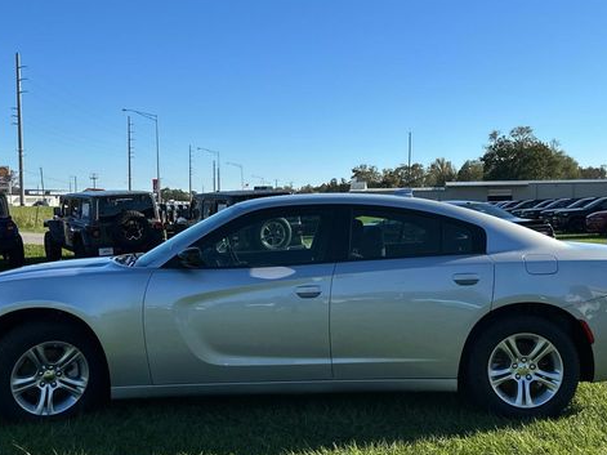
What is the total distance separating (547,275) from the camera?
13.4 ft

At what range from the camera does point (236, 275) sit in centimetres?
400

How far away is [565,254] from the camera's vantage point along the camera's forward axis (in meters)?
4.17

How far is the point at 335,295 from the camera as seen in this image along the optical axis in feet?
13.0

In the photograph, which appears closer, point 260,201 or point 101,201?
point 260,201

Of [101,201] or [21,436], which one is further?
[101,201]

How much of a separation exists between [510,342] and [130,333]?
8.13ft

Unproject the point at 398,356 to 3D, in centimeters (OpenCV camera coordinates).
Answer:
(62, 84, 401)

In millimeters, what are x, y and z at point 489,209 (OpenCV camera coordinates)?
(4284, -411, 14373)

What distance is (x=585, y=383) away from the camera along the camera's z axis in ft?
15.7

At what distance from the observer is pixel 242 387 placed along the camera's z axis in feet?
13.1

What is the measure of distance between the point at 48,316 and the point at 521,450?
10.1ft

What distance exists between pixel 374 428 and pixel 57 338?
2.12 m

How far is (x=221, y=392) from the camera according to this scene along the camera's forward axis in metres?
4.00

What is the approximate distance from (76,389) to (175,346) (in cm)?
75

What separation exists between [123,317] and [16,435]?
0.95 meters

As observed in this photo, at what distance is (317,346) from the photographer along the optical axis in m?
3.97

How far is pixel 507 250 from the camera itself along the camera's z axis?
163 inches

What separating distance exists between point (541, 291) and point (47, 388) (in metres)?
3.29

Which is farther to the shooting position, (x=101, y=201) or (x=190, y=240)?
(x=101, y=201)

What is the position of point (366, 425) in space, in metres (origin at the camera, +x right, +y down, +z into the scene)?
(0.40, 1.27, 3.94)
